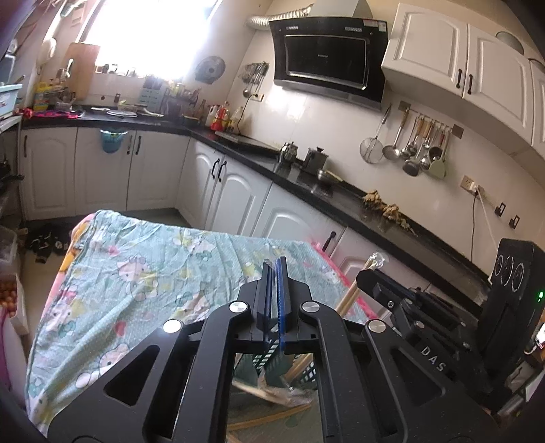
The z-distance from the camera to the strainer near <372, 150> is 112 cm.
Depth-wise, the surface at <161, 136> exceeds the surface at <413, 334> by 110 cm.
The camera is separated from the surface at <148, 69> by 122 cm.
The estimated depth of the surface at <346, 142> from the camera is 124 cm.
